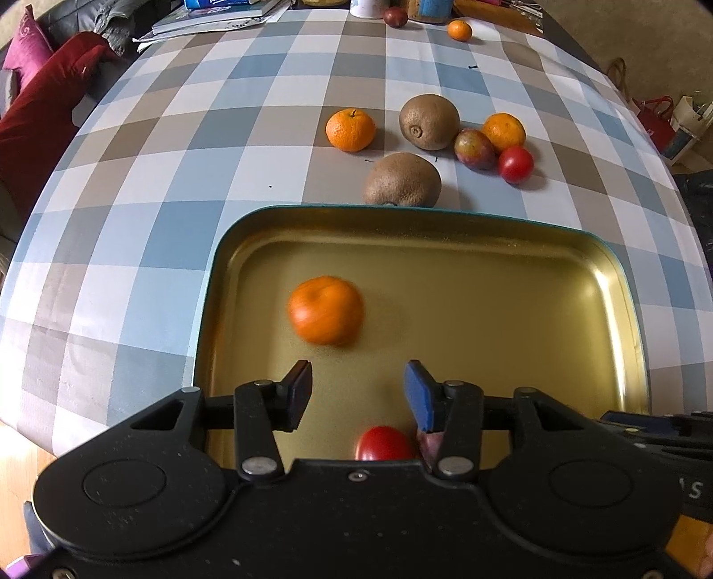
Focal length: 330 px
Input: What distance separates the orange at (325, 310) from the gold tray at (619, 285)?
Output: Around 0.239 meters
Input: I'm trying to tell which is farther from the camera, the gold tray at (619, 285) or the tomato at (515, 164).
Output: The tomato
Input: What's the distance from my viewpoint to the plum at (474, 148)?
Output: Around 0.254 meters
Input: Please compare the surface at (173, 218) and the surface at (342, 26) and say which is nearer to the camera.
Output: The surface at (173, 218)
